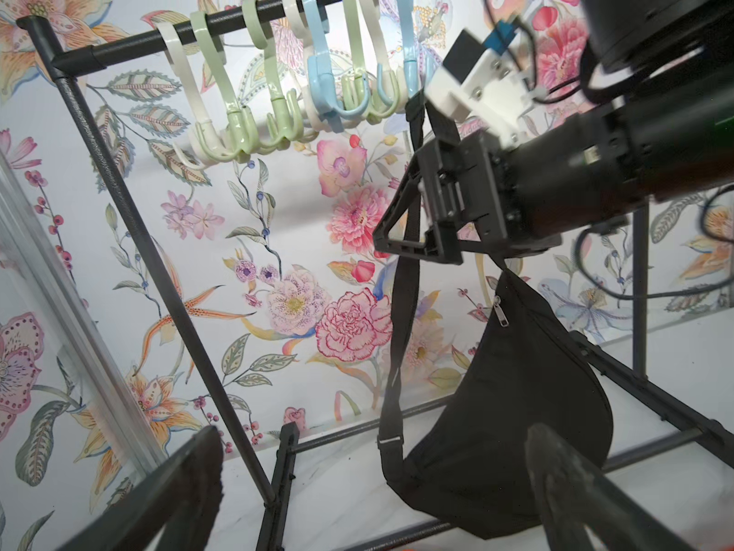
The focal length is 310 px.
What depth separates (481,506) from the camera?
1.164ft

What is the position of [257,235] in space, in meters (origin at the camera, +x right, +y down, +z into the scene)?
(-0.186, -0.065, 0.532)

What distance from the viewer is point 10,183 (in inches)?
18.62

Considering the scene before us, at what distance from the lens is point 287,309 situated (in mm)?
570

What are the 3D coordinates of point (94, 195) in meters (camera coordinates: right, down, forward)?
(-0.428, -0.118, 0.495)

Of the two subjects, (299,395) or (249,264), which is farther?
(299,395)

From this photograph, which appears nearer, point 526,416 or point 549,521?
point 549,521

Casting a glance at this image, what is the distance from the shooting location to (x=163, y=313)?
0.554 meters

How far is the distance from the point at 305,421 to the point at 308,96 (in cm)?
55.0

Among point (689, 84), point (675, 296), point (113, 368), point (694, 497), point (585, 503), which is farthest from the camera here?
point (675, 296)

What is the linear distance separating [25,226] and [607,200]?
2.358 feet

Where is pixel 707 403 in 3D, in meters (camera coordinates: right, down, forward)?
(0.474, 0.167, 0.418)

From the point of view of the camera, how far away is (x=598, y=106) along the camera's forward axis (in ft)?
0.499

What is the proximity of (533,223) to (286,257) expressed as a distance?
441 mm

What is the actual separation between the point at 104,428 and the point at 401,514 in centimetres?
52.2

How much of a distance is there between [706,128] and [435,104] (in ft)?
0.507

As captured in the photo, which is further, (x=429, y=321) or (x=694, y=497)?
(x=429, y=321)

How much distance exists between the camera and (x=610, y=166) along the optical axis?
0.140 metres

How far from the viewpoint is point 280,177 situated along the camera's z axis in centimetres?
51.3

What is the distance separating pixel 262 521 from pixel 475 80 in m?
0.535

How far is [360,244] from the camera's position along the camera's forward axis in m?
0.548

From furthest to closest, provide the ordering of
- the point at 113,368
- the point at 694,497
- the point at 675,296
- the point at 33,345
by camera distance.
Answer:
the point at 675,296 → the point at 113,368 → the point at 33,345 → the point at 694,497

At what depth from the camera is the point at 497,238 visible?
0.527 feet
